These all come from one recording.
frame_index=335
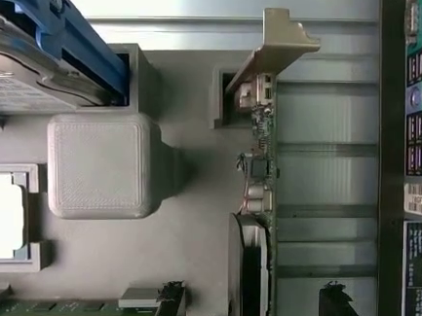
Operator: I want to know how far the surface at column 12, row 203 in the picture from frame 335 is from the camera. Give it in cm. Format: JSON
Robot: {"answer_cm": 22.9}
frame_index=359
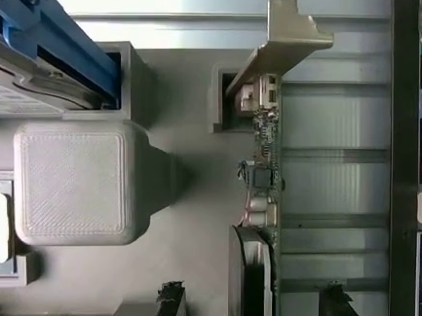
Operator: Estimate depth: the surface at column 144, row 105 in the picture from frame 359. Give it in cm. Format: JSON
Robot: {"answer_cm": 21.2}
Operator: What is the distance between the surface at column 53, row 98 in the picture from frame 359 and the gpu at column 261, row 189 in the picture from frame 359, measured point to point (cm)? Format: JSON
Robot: {"answer_cm": 9.4}
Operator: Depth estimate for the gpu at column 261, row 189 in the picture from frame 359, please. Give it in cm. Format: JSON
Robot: {"answer_cm": 15.6}
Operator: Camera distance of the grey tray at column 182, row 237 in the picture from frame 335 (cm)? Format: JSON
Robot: {"answer_cm": 24.1}
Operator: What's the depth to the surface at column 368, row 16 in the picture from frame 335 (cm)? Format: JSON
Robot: {"answer_cm": 24.6}
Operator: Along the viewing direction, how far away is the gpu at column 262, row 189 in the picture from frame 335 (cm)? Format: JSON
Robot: {"answer_cm": 17.0}
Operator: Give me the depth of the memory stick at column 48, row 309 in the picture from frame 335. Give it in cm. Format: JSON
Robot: {"answer_cm": 22.2}
